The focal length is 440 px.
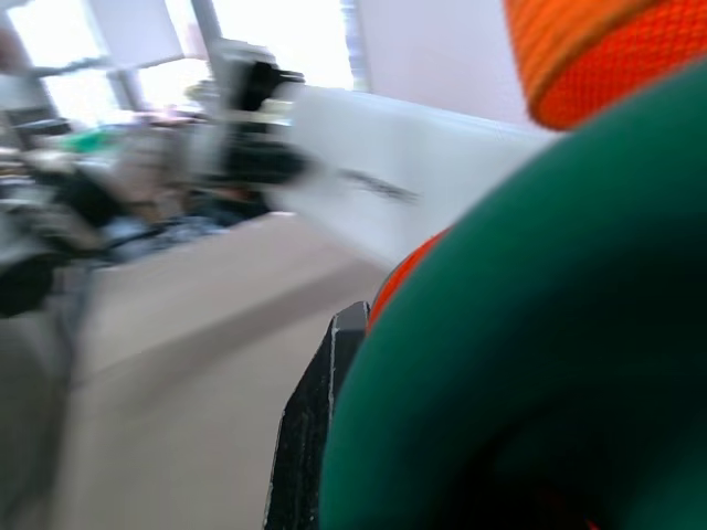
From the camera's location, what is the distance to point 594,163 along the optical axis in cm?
4.2

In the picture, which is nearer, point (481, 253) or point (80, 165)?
point (481, 253)

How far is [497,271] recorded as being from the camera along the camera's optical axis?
0.158ft

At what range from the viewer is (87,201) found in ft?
1.106

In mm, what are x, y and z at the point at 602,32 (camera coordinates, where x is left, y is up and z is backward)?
(-36, 33, -61)

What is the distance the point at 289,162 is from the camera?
11.49 inches

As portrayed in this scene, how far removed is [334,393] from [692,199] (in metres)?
0.050

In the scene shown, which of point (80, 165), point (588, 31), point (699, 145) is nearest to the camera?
point (699, 145)

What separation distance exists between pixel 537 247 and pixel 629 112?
0.015m

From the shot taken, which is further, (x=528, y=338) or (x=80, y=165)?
(x=80, y=165)

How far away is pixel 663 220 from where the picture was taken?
0.143 ft

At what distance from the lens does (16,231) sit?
0.339m

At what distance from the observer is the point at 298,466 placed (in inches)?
2.37

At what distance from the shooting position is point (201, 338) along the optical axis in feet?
1.496

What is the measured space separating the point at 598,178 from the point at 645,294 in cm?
1.9

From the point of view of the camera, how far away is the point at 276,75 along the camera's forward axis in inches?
11.45

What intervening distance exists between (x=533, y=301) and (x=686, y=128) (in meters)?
0.022

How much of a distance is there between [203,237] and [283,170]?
0.477 metres

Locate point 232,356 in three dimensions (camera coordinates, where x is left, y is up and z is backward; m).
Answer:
(0.111, -0.088, -0.419)

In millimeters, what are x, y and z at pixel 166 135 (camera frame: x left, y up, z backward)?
(133, 95, -317)

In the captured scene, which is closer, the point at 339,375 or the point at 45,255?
the point at 339,375

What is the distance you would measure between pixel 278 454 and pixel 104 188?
1.086 feet

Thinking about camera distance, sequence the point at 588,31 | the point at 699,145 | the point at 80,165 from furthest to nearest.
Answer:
the point at 80,165 → the point at 588,31 → the point at 699,145
